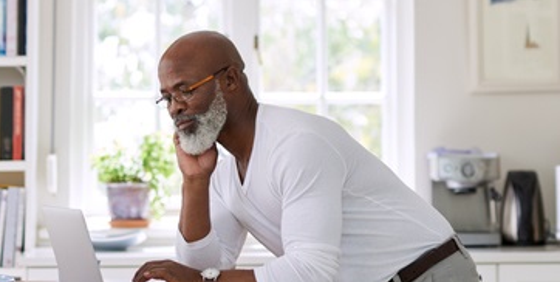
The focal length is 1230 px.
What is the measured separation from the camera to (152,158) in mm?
4677

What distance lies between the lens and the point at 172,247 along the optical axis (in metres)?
4.62

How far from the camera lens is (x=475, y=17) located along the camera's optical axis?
15.8 ft

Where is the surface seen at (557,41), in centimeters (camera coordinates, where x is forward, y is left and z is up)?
(484, -109, 39)

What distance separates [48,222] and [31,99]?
191 cm

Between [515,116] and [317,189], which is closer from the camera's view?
[317,189]

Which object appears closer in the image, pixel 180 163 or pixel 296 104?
pixel 180 163

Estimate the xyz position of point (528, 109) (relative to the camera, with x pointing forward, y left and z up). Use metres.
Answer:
(4.86, -0.98, 0.13)

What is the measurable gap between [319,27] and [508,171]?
94cm

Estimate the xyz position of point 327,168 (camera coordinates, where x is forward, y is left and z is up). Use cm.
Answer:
(246, -9, -5)

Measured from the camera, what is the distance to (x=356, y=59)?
493 centimetres

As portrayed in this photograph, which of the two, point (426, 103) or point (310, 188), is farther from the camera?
point (426, 103)

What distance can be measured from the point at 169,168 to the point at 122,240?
0.45m

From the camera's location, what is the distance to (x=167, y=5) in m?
4.84

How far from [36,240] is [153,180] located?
488mm

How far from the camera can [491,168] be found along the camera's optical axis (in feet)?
14.8

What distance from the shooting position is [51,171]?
460cm

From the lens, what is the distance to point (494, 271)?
4276 mm

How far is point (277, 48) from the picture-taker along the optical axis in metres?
4.89

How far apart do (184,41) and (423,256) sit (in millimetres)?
692

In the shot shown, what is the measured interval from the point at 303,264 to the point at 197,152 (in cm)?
40
